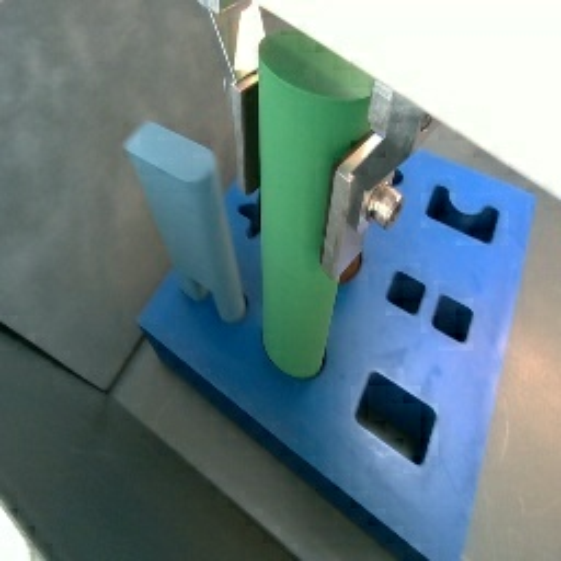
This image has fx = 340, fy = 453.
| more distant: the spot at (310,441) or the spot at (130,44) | the spot at (130,44) |
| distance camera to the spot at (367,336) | 23.2cm |
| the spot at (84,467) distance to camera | 16.0cm |
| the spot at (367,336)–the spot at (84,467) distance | 17.3cm |
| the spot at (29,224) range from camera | 25.5cm |
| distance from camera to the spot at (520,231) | 25.9cm |
